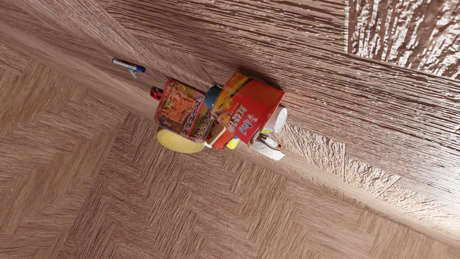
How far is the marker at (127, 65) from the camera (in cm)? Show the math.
Edge pixels: (112, 60), (145, 70)
Actual size across the view ≈ 11.7 cm
Size in the image = √((145 - 112)² + (70 - 60)²) = 34 px
Focal length ≈ 330 px
Depth = focal length × actual size / size in the image = 330 × 11.7 / 34 = 113.6 cm
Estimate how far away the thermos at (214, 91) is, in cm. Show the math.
Edge pixels: (204, 97), (285, 123)
Actual size across the view ≈ 21.5 cm
Size in the image = √((285 - 204)² + (123 - 97)²) = 85 px
Depth = focal length × actual size / size in the image = 330 × 21.5 / 85 = 83.5 cm
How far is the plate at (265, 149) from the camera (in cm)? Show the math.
Edge pixels: (252, 144), (281, 157)
Actual size across the view ≈ 13.8 cm
Size in the image = √((281 - 252)² + (157 - 144)²) = 32 px
Depth = focal length × actual size / size in the image = 330 × 13.8 / 32 = 142.3 cm
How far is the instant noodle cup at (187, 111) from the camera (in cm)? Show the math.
Edge pixels: (160, 99), (213, 121)
Actual size across the view ≈ 18.8 cm
Size in the image = √((213 - 160)² + (121 - 99)²) = 57 px
Depth = focal length × actual size / size in the image = 330 × 18.8 / 57 = 108.8 cm
